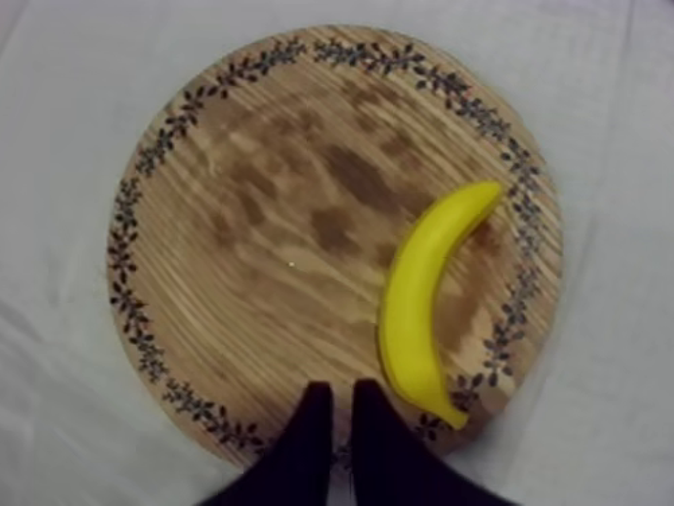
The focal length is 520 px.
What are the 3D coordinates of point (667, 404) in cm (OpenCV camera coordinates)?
(23.6, 10.7, 30.4)

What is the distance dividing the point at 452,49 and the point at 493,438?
0.28 meters

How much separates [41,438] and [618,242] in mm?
515

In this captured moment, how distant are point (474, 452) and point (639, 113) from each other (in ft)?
0.89

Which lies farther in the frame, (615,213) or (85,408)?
(85,408)

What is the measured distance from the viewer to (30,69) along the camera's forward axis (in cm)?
42.1

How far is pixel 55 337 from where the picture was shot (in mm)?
417

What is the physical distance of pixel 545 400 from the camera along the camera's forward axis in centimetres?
32.6

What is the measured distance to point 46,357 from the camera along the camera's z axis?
1.366ft

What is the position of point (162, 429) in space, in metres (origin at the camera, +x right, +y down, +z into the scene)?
(-0.141, 0.143, 0.387)

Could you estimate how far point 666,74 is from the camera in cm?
32.1

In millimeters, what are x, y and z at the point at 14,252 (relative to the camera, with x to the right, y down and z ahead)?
(-305, -1, 424)

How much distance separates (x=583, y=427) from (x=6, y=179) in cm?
53.6

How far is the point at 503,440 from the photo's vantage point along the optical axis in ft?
1.08

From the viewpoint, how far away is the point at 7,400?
41.3 cm

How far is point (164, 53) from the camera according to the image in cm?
42.0

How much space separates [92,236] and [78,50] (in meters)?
0.19

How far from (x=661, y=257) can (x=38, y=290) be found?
516 mm

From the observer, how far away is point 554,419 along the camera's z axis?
324 millimetres

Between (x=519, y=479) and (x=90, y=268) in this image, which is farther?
(x=90, y=268)
